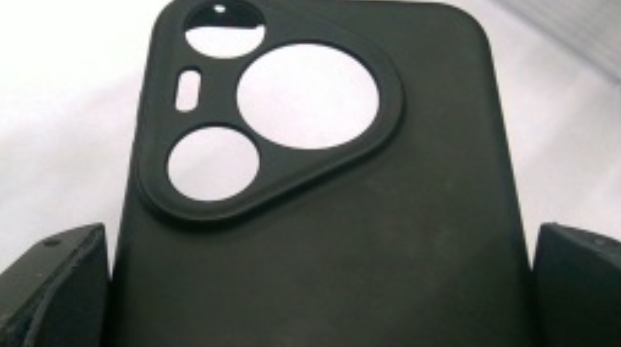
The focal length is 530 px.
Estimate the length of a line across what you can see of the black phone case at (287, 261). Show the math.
Actual size ≈ 7.2 cm
Edges: (116, 261), (526, 261)
Size in pixels = 526 - 116 = 410 px
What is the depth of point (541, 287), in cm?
9.0
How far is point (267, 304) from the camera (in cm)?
8.9
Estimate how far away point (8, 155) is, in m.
0.19
